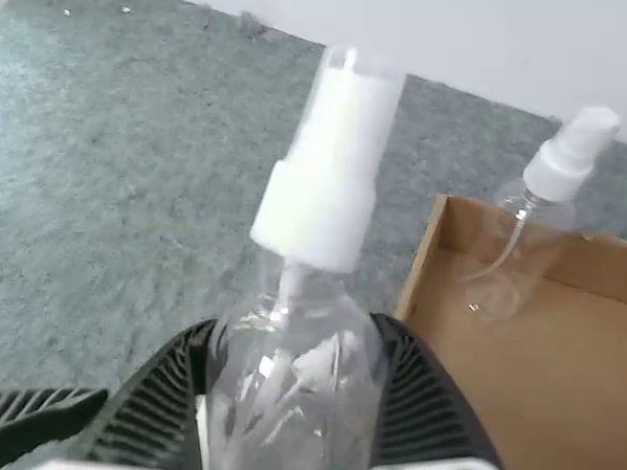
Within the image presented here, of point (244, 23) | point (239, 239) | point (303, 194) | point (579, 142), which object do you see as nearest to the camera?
point (303, 194)

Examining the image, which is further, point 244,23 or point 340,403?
point 244,23

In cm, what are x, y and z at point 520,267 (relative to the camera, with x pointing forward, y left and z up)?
(32.8, -14.4, -2.2)

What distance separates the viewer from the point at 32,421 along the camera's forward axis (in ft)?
0.461

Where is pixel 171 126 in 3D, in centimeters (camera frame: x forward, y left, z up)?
(48.9, 14.7, 11.2)

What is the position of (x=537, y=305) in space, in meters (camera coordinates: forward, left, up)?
(0.367, -0.174, -0.054)

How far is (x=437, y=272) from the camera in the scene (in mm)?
388

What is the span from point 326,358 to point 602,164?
46.7cm

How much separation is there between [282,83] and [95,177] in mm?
221

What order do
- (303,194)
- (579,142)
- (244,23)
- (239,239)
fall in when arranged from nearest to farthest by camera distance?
(303,194)
(579,142)
(239,239)
(244,23)

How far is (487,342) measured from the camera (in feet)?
1.158

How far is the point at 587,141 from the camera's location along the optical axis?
0.245m

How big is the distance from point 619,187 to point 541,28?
16.8cm

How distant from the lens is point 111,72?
0.515 metres

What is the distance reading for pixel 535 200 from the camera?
285 millimetres

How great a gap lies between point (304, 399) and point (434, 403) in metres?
0.032

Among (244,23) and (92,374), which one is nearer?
(92,374)

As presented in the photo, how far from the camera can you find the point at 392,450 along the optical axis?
84 mm

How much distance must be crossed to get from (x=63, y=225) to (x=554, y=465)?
1.358ft

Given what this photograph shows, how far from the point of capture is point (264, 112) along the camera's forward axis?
19.67 inches

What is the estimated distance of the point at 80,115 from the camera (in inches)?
18.84

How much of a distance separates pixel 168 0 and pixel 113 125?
0.727 ft

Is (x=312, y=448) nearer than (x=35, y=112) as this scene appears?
Yes
